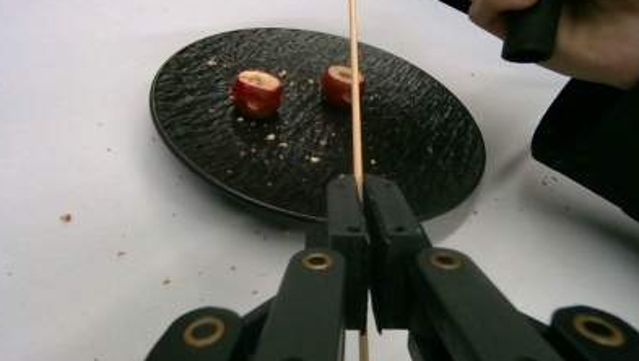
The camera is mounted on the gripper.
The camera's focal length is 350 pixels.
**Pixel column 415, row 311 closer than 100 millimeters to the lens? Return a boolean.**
True

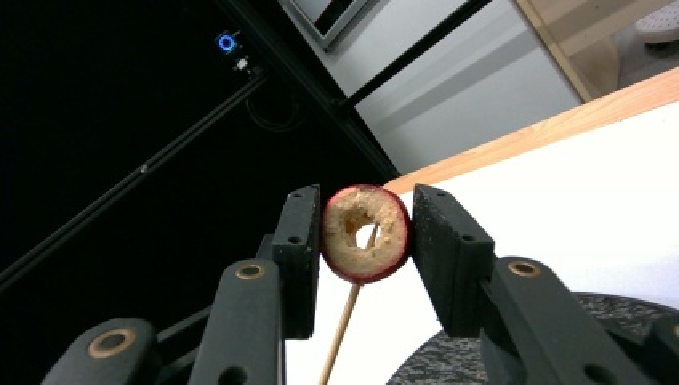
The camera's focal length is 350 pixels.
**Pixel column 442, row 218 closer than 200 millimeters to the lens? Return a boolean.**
True

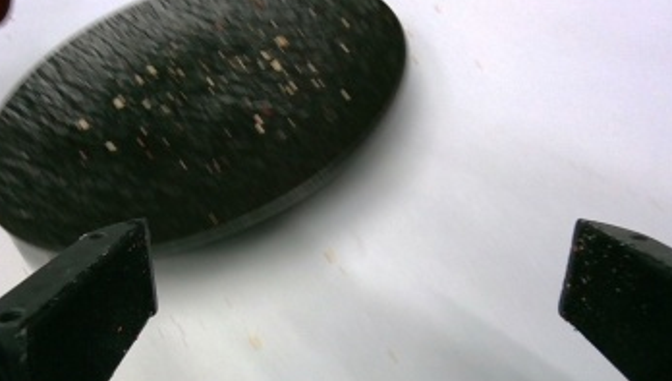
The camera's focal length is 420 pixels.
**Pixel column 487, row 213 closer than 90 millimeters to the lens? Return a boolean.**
False

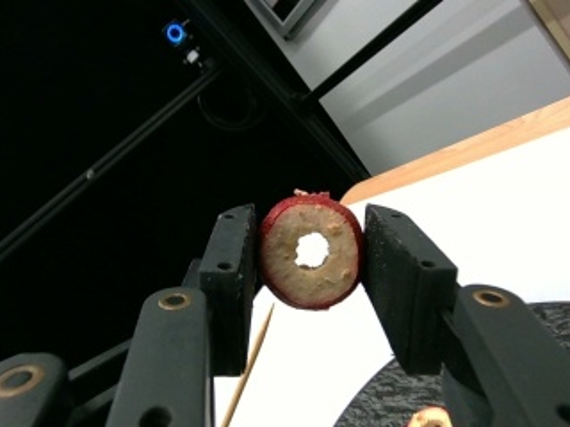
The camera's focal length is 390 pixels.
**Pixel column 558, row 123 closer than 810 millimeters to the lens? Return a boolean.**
True

